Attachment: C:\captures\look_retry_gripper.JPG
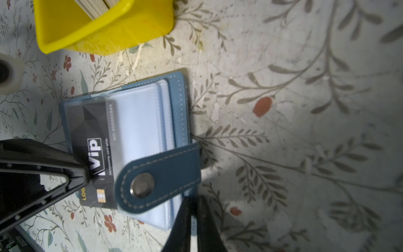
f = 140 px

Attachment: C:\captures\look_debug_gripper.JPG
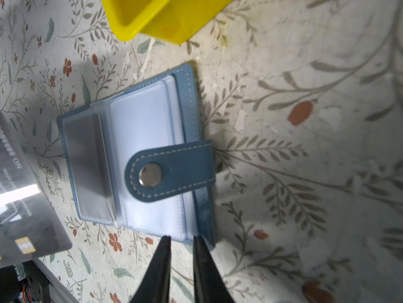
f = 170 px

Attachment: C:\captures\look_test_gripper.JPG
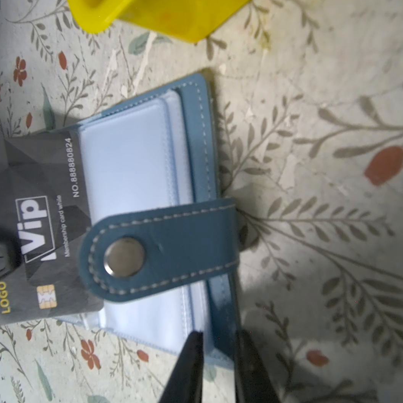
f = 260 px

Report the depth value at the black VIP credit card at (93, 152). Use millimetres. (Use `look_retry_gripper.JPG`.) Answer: Approx. 118mm.
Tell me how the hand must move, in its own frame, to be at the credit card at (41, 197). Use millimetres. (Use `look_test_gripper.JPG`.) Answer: 89mm to the left; 33mm up; 50mm forward.
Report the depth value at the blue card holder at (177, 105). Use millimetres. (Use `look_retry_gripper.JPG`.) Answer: Approx. 91mm.
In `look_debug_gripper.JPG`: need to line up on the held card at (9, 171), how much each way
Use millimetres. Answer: 96mm to the left; 36mm up.
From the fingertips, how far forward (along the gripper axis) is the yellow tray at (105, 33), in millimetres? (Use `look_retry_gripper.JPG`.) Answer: Approx. 29mm.
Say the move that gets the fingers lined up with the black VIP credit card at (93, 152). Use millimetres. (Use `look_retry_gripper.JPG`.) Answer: 85mm to the left; 15mm up.
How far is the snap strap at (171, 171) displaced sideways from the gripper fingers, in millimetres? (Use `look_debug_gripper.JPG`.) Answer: 6mm to the left.
